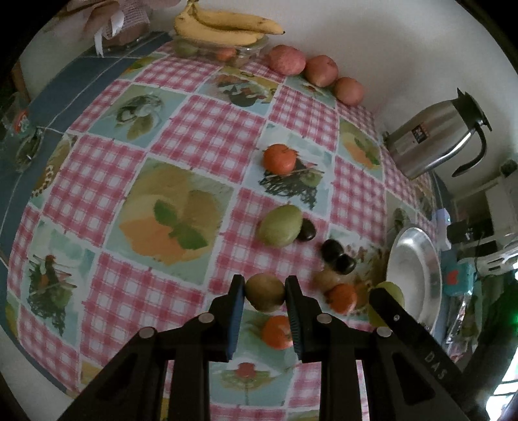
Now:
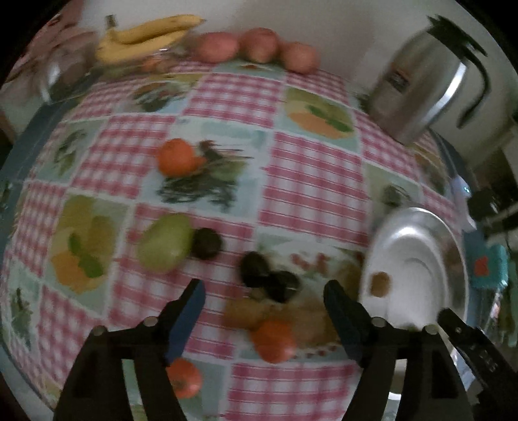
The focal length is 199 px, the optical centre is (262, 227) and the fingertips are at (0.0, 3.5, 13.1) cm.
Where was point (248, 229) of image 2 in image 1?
[324, 224]
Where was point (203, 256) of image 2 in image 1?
[302, 239]
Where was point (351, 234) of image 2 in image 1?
[376, 237]
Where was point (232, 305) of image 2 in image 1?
[314, 274]
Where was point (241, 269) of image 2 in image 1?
[321, 250]
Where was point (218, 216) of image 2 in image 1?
[307, 211]
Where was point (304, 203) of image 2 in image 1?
[353, 212]
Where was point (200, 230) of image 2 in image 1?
[304, 220]
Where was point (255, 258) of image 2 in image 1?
[337, 244]
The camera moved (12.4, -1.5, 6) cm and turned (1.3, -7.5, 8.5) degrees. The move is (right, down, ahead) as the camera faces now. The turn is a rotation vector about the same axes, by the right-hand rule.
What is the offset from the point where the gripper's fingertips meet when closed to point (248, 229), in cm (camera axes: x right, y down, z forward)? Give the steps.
Same point in image 1: (324, 224)
Lens distortion: small
Corrected for the turn = (324, 224) rotated by (-1.3, 7.5, -8.5) degrees = (353, 217)
Parallax in x = 353 - 248 = 105 px
Pixels from centre = 353 - 262 = 91 px
Depth = (focal length * move right - pixels from centre * move ahead) / parallax = (199 * 12.4 - 91 * 6) / 105 = (2467.6 - 546) / 105 = 1921.6 / 105 = 18.3 cm
Right of the camera = (x - centre x) * depth / focal length = (248 - 262) * 18.3 / 199 = -1.3 cm
Down from the camera = (y - centre y) * depth / focal length = (229 - 227) * 18.3 / 199 = 0.2 cm
From the fingertips = (right, down, depth) - fingertips = (-1.3, 0.2, 18.3) - (0.0, 3.5, 13.1) = (-1.3, -3.3, 5.2) cm
Would closing now pinch that exact spot? no
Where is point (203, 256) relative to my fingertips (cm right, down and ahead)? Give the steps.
Same point in image 1: (302, 239)
Lens distortion: small
Corrected for the turn = (302, 239) rotated by (-1.3, 7.5, -8.5) degrees = (332, 236)
Parallax in x = 332 - 203 = 129 px
Pixels from centre = 332 - 262 = 70 px
Depth = (focal length * move right - pixels from centre * move ahead) / parallax = (199 * 12.4 - 70 * 6) / 129 = (2467.6 - 420) / 129 = 2047.6 / 129 = 15.9 cm
Right of the camera ≈ -4.9 cm
Down from the camera ≈ 2.4 cm
From the fingertips = (right, down, depth) - fingertips = (-4.9, 2.4, 15.9) - (0.0, 3.5, 13.1) = (-4.9, -1.1, 2.8) cm
Would closing now pinch that exact spot? no
